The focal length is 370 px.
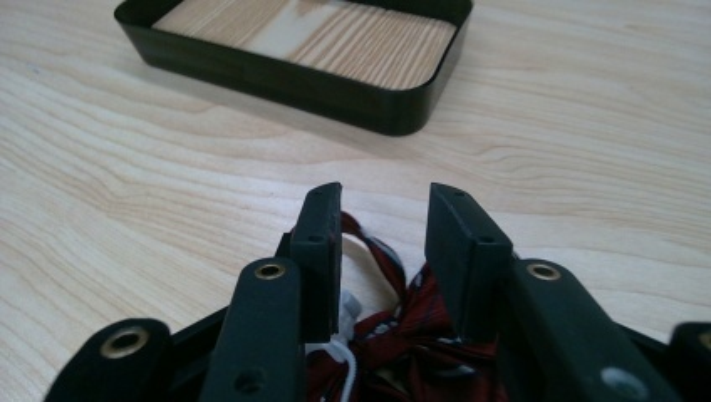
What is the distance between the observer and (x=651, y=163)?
0.171 meters

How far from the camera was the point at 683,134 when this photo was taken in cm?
18.0

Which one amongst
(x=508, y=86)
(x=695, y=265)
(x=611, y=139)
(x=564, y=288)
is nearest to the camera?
(x=564, y=288)

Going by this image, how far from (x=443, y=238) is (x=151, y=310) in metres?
0.122

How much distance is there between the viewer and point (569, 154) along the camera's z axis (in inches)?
6.95

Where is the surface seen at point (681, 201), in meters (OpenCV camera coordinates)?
(0.144, 0.001, 0.159)

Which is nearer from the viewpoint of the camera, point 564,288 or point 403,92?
point 564,288

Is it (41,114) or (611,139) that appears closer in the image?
(611,139)

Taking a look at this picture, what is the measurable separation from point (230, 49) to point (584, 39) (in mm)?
212

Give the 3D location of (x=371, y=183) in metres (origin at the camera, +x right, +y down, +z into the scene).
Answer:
(0.008, -0.008, 0.173)

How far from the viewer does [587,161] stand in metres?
0.173

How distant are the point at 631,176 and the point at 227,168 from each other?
7.60 inches

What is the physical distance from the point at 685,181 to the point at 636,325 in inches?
3.11

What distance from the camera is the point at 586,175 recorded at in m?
0.170

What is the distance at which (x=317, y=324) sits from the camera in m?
0.077

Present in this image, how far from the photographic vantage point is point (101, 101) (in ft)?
0.716

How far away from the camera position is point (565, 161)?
0.174 m
